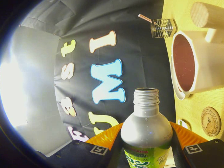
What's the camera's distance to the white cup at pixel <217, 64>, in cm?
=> Approximately 5.1 cm.
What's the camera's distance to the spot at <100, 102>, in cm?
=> Looks like 81.6 cm.
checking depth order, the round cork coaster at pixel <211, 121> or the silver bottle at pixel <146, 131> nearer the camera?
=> The silver bottle is closer to the camera.
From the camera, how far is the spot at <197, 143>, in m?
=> Looks like 0.053 m.
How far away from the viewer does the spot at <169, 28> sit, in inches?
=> Roughly 12.7 in.
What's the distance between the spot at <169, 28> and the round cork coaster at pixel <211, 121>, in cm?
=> It comes to 44.3 cm.
